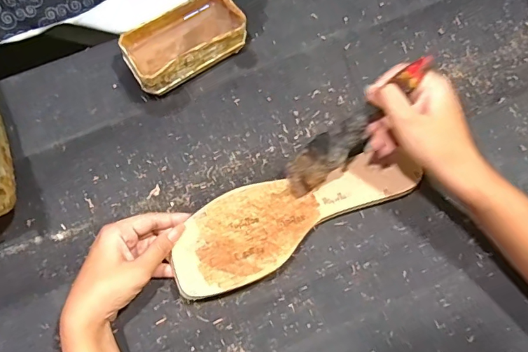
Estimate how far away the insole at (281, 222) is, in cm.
41.1
